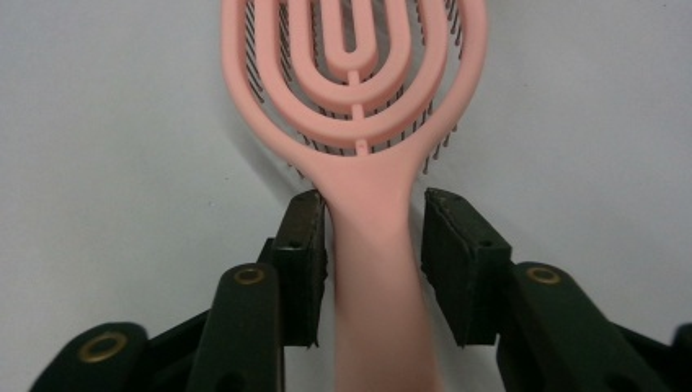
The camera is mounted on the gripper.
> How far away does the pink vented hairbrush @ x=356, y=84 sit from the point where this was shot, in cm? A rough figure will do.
That's 9 centimeters.
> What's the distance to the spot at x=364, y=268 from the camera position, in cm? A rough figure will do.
The spot at x=364, y=268 sits about 8 centimeters away.
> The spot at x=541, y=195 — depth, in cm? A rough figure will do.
I'd estimate 12 centimeters.
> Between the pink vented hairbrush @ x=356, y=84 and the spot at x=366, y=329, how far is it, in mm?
About 57 millimeters, straight-line.
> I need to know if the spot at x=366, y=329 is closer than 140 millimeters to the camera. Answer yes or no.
yes
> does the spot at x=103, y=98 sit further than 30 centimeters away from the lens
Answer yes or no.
no
